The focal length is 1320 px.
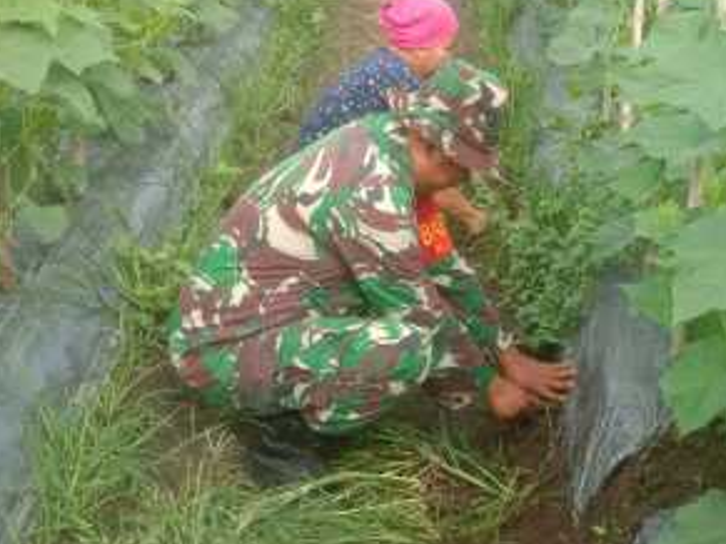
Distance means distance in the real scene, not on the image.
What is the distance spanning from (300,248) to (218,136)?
6.93ft

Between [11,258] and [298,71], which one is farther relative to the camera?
[298,71]

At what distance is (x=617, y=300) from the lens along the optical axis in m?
3.80

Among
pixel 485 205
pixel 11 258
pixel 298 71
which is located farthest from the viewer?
pixel 298 71

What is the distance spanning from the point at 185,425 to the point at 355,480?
0.62 metres

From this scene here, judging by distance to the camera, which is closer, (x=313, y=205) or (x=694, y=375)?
(x=694, y=375)

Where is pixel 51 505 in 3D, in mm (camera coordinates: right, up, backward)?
(-788, -596, -3410)

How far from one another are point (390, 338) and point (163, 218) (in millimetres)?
1517

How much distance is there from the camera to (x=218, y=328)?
3806mm

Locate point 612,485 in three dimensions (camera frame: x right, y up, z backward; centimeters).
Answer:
(63, -54, -328)

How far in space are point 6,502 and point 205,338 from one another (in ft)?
2.50

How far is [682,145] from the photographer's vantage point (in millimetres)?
2649

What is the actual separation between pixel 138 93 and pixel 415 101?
67.0 inches

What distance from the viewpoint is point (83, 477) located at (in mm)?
3516

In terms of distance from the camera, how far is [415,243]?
369 cm

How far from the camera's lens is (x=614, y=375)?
3.48 meters

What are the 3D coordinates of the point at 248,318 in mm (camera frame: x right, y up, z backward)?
(-322, -133, -3781)

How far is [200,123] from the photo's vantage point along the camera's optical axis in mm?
5725

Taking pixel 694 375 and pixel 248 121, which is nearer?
pixel 694 375

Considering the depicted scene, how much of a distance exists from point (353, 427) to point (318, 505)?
1.08 ft

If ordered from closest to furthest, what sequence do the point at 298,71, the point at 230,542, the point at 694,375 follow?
the point at 694,375
the point at 230,542
the point at 298,71

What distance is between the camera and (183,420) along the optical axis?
13.4ft

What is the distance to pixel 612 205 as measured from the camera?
13.2ft
